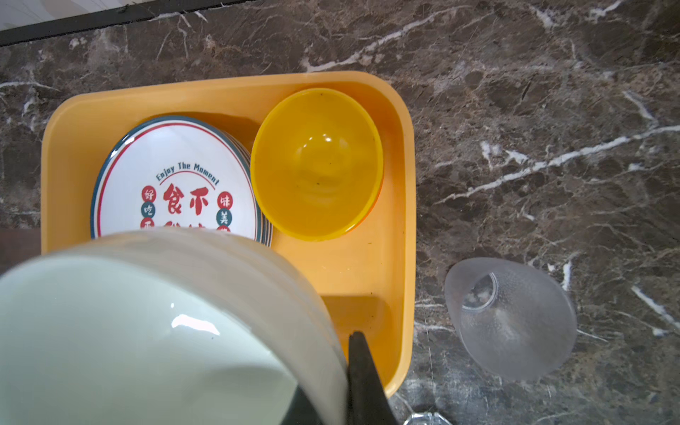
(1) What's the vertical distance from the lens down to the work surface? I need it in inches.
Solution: It's 10.1 inches up.
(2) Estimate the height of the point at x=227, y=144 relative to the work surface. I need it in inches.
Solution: Its height is 2.0 inches.
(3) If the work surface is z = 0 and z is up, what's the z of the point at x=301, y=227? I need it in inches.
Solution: It's 2.8 inches up.
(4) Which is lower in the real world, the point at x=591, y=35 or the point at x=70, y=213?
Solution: It's the point at x=591, y=35.
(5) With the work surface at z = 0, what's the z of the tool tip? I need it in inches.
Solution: The tips are 6.5 inches up.
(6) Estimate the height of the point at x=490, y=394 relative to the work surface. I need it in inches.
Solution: It's 0.0 inches up.
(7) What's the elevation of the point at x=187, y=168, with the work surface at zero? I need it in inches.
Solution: It's 1.2 inches up.
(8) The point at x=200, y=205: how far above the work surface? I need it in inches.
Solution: Its height is 1.2 inches.
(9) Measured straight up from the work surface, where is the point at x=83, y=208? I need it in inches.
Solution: It's 1.9 inches up.
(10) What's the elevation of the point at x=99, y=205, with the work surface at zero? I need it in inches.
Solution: It's 1.8 inches up.
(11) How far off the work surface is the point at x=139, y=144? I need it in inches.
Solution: Its height is 1.7 inches.
